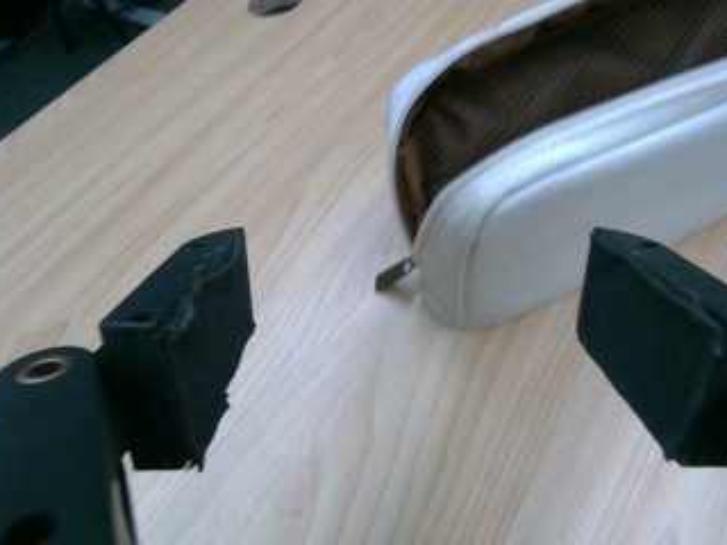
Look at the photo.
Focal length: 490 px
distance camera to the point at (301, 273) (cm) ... 27
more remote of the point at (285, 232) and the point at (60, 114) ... point at (60, 114)
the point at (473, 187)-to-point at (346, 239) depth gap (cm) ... 12
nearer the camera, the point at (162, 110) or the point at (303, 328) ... point at (303, 328)
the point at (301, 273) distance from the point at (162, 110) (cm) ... 19
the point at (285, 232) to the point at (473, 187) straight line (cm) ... 15
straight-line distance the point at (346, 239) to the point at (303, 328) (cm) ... 6
